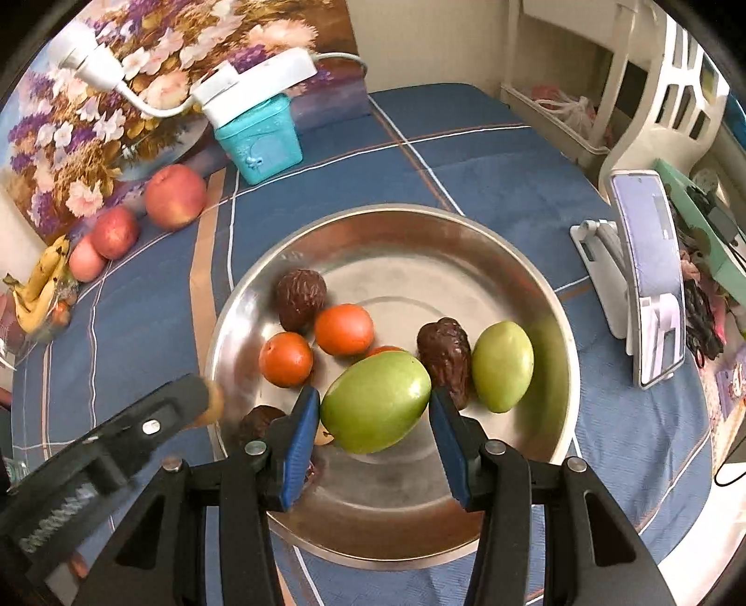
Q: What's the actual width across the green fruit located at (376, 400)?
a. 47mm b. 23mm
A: a
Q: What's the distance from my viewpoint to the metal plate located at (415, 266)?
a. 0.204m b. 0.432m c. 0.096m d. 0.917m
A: a
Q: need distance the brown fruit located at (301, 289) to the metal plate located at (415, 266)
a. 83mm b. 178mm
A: a
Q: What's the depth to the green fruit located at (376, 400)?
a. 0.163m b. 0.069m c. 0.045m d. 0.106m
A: d
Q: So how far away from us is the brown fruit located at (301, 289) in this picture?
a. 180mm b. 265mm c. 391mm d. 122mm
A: a
